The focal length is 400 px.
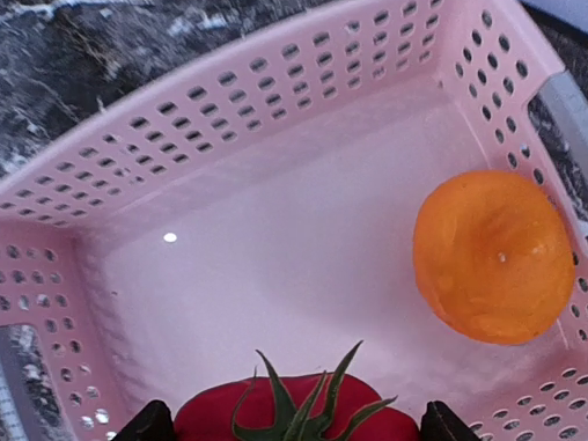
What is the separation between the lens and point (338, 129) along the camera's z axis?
8.78 inches

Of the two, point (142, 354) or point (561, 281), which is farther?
point (142, 354)

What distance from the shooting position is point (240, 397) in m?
0.088

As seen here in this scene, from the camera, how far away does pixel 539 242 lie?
0.147 metres

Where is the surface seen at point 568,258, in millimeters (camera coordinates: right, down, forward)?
(121, 17, 146)

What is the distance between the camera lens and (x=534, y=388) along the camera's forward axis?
0.558 ft

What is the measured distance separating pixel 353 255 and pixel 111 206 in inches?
5.77

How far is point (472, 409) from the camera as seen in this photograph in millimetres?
182

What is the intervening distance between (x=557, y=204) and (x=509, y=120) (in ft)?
0.158

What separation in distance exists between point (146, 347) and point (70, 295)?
0.060 metres

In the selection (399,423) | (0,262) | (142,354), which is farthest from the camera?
(142,354)

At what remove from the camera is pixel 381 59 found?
0.638 ft

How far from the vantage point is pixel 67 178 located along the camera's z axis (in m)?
0.179

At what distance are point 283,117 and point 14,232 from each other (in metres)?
0.170

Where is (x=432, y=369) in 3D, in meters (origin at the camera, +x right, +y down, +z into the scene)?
(0.074, 0.080, 0.195)

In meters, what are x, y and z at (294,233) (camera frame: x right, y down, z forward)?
(0.000, 0.007, 0.217)

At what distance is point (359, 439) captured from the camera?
0.078 meters

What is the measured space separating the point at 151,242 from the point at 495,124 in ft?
0.674

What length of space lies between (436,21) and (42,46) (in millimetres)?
316

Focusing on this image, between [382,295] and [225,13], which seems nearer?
[382,295]

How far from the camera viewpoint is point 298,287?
0.212m

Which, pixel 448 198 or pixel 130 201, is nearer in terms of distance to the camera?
pixel 448 198

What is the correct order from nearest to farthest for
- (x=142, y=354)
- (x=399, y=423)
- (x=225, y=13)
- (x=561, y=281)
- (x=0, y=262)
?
(x=399, y=423) → (x=561, y=281) → (x=0, y=262) → (x=142, y=354) → (x=225, y=13)
